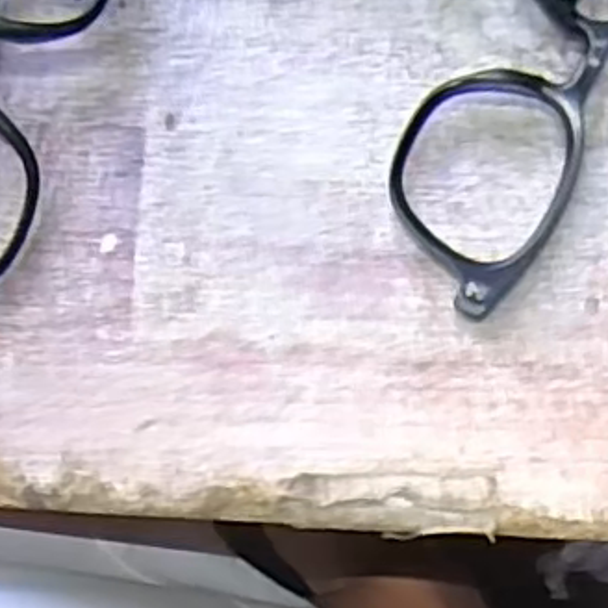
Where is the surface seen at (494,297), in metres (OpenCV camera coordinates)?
(0.051, -0.002, 0.285)

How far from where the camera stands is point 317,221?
0.296 metres

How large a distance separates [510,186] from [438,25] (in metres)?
0.051

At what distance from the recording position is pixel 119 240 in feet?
0.985

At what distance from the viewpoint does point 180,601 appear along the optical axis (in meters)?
0.357

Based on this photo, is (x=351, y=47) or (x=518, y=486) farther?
(x=351, y=47)

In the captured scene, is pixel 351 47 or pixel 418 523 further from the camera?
pixel 351 47

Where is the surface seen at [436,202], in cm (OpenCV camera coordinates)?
(3.6, -2.7, 29.4)

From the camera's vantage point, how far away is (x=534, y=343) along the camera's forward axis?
11.15 inches

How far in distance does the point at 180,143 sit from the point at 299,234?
0.142 ft

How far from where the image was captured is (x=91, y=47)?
315mm

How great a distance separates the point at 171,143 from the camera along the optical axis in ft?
1.004

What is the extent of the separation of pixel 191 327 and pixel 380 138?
0.074 m

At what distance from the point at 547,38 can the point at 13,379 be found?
0.571ft

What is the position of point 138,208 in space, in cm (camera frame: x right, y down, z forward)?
(-4.6, -2.6, 30.2)

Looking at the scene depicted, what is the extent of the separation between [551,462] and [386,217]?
0.080 meters

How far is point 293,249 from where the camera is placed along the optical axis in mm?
296

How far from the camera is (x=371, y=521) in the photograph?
278 millimetres

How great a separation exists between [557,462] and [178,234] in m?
0.120

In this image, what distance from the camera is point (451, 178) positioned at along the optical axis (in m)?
0.296
